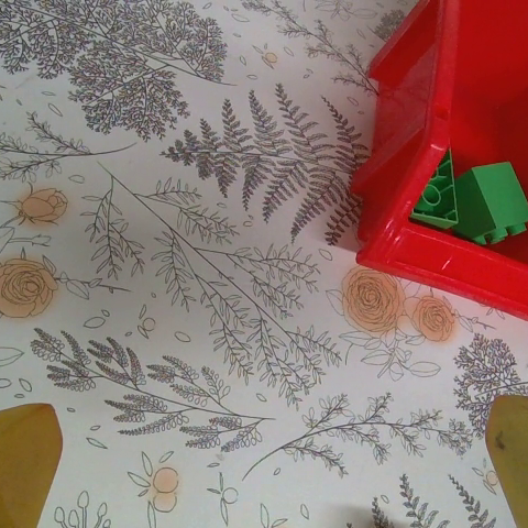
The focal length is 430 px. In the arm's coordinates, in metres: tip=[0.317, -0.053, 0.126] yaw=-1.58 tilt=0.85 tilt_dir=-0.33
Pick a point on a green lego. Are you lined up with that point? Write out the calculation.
Green lego: at (494, 208)
Where the gripper would land if lowered vertically: (189, 419)
Offset right in the picture ≈ 0.162 m
Offset up in the picture ≈ 0.112 m
Picture right, in the arm's axes = (cos(yaw), sin(yaw)) = (cos(-1.58), sin(-1.58)) = (-0.009, -1.000)
Picture up, in the arm's axes = (-sin(yaw), cos(yaw)) = (1.000, -0.009)
Move = offset right * picture right + offset up * picture up = 0.162 * (-0.009, -1.000) + 0.112 * (1.000, -0.009) = (0.111, -0.163) m
Goal = tip + move = (0.317, -0.053) + (0.111, -0.163) = (0.428, -0.216) m
Distance to move = sqrt(0.111^2 + (-0.163)^2) = 0.197 m
Lined up (within 0.02 m)? 0.197 >= 0.02, so no
